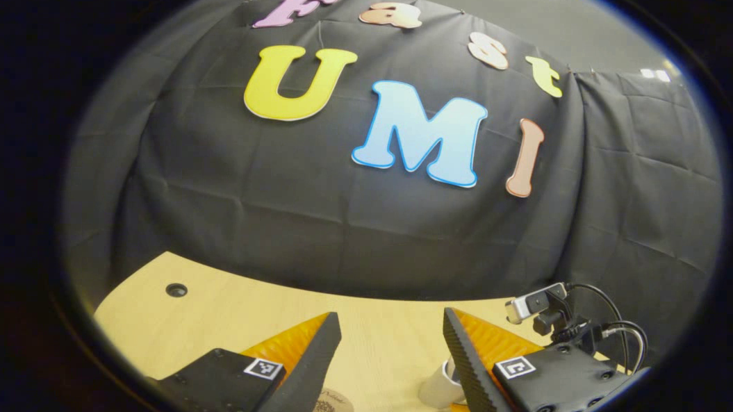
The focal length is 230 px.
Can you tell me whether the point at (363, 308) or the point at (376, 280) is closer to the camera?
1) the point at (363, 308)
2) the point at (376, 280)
1)
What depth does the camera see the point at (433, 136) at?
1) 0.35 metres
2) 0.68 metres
2)
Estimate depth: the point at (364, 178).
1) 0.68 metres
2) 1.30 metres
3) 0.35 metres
1)
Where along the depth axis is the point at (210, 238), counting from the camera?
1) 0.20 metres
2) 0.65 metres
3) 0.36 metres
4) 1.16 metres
2)
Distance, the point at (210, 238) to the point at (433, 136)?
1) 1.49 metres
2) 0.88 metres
2)
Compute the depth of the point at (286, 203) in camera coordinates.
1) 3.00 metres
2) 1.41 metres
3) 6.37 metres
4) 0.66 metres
4)
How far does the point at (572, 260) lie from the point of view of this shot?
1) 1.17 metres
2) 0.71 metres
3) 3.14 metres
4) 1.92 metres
2)
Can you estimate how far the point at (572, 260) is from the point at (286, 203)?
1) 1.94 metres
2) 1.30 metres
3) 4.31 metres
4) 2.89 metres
2)
